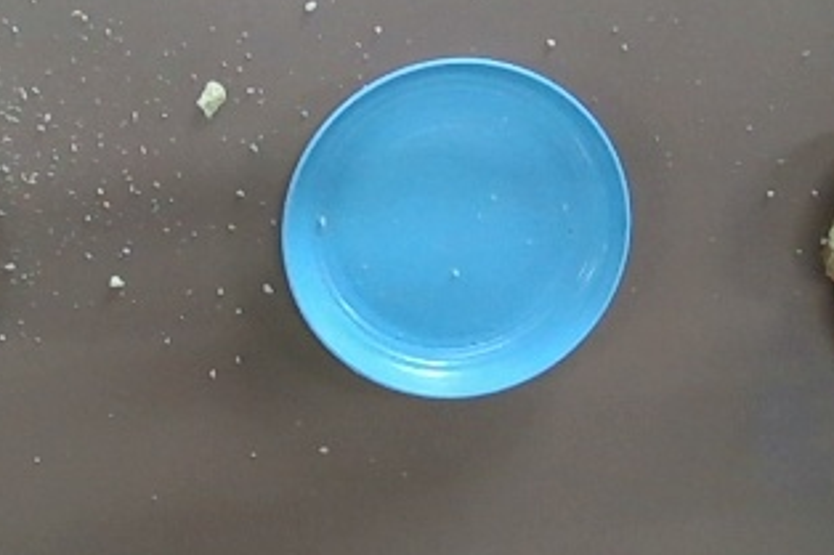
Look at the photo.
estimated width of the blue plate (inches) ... 7.8
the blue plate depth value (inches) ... 23.5
